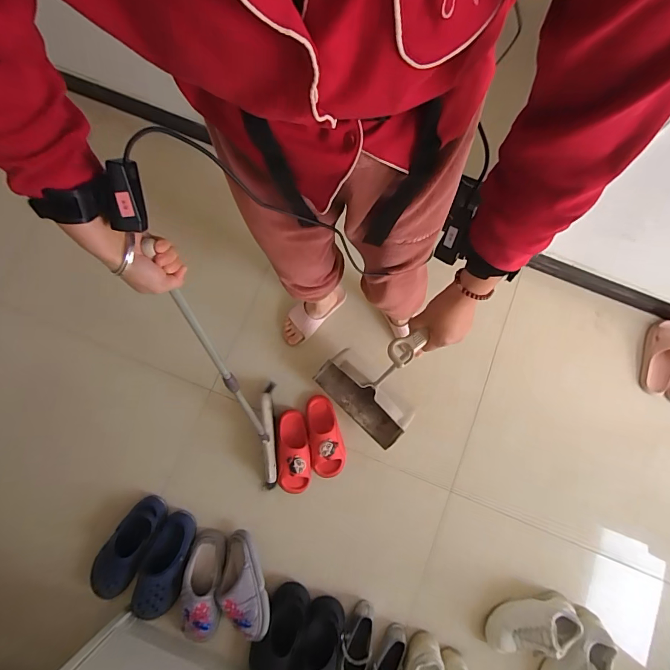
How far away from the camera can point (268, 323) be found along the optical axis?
1306 mm

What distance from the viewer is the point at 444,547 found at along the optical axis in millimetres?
1153

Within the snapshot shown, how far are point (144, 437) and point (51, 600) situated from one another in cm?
67.4

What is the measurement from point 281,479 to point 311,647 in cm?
44.5

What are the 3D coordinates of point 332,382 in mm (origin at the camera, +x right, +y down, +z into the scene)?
(-6, 144, 1178)

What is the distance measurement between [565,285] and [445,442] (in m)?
0.701

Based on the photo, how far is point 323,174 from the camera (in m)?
0.422

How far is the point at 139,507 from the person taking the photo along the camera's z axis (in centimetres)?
116.7

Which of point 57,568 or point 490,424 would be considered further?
point 57,568

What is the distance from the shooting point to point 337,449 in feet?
3.785

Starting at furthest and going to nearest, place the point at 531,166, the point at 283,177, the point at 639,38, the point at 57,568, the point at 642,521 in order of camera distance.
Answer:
the point at 57,568, the point at 642,521, the point at 283,177, the point at 531,166, the point at 639,38

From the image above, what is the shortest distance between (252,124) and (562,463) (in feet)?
4.450

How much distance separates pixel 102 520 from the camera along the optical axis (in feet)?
4.121

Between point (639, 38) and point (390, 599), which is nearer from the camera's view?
point (639, 38)

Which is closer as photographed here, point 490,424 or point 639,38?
point 639,38

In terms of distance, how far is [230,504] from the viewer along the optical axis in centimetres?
119.5

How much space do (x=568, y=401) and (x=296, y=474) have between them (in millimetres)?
943

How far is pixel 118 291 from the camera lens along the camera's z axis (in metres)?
1.914

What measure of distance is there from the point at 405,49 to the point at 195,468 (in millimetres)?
1223

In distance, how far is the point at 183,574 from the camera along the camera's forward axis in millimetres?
1102

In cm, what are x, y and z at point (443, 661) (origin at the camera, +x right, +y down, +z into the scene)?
(29.9, 90.1, 106.7)

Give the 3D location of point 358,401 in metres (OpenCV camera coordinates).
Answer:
(0.072, 0.200, 1.172)

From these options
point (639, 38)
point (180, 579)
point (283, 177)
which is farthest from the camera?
point (180, 579)
